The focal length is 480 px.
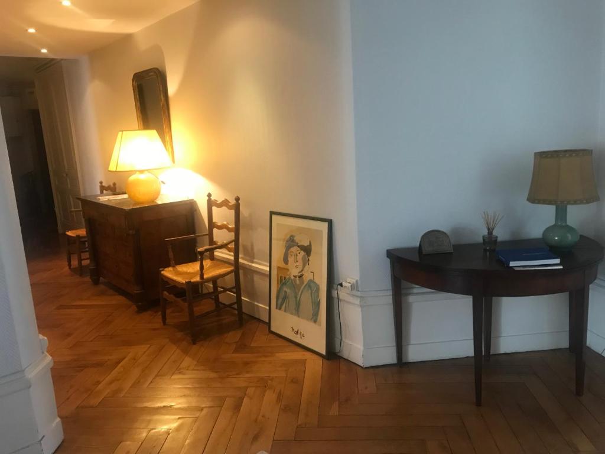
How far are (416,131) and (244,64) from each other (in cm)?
127

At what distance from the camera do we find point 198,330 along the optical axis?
329 centimetres

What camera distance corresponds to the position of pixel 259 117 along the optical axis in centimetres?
303

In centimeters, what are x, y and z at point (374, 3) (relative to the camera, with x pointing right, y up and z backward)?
(35, 108, -230)

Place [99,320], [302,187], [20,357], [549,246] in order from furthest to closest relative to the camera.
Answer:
[99,320] → [302,187] → [549,246] → [20,357]

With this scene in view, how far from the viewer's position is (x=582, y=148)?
2.48m

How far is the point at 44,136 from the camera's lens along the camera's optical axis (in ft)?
21.2

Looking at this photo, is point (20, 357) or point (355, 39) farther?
point (355, 39)

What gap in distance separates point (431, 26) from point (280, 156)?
112 cm

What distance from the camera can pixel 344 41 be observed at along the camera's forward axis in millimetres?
2379

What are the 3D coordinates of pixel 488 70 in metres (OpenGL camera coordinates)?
(0.93, 0.78, -2.39)

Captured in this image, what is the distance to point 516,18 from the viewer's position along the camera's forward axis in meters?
2.36

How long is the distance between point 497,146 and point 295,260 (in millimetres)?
1307

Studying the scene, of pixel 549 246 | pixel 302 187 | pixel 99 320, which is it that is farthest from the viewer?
pixel 99 320

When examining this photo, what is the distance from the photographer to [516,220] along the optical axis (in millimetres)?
2533

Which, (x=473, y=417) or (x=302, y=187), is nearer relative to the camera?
(x=473, y=417)

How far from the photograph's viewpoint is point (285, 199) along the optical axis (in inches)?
117

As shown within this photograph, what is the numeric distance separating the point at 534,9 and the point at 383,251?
1.41m

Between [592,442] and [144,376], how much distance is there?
2.21 meters

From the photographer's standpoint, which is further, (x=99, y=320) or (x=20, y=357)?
(x=99, y=320)

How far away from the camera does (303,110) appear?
2715 mm

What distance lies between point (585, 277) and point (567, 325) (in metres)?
0.67

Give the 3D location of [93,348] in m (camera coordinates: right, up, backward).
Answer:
(-1.36, -0.79, -3.11)
